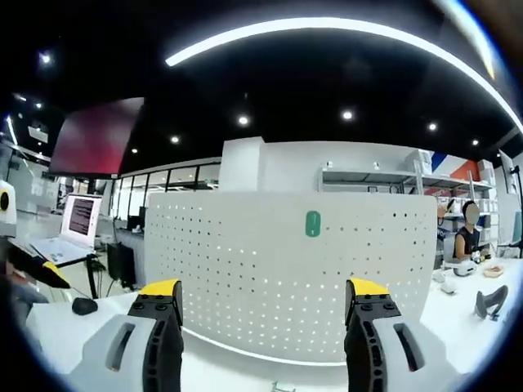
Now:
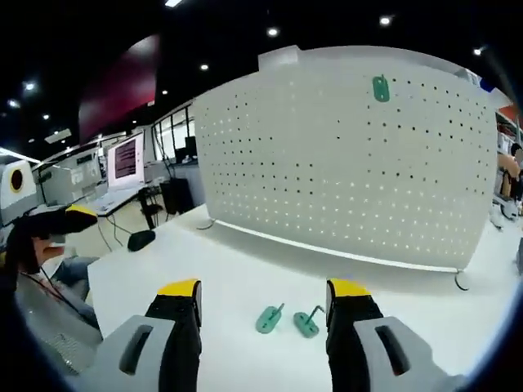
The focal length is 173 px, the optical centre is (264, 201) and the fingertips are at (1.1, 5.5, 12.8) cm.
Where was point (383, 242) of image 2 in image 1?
[323, 342]
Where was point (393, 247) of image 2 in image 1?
[333, 345]
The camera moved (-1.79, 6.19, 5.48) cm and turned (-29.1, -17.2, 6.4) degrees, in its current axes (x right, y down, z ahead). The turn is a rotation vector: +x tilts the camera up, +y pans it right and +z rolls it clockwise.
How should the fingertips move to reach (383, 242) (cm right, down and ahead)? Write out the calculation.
Same point in image 1: (323, 342)
Lens distortion: too large to triangulate
Depth ≈ 25.8 cm
Right of the camera ≈ 22.1 cm
Down from the camera ≈ 7.4 cm
Offset = (right, down, depth) − fingertips = (22.1, 7.4, 25.8) − (1.1, 5.5, 12.8) = (21.0, 1.9, 13.0) cm
Would closing now pinch that exact spot? no
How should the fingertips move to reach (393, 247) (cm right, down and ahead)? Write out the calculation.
Same point in image 1: (333, 345)
Lens distortion: too large to triangulate
Depth ≈ 24.7 cm
Right of the camera ≈ 24.0 cm
Down from the camera ≈ 8.4 cm
Offset = (right, down, depth) − fingertips = (24.0, 8.4, 24.7) − (1.1, 5.5, 12.8) = (22.9, 2.9, 11.9) cm
Would closing now pinch that exact spot? no
